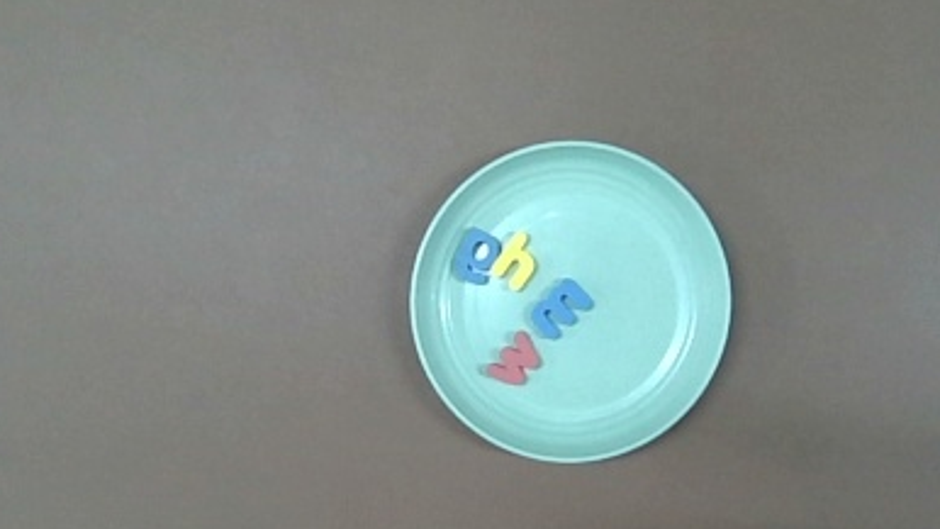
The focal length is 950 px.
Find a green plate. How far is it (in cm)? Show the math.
Pixel: (617, 352)
Endpoints: (410, 302), (729, 302)
Apparent size = 729 - 410 = 319 px
Physical size ~ 19.9 cm
Distance from the camera = focal length * physical size / apparent size = 950 * 19.9 / 319 = 59.3 cm
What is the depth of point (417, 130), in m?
0.606
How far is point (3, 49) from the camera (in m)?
0.611
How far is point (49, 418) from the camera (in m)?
0.634
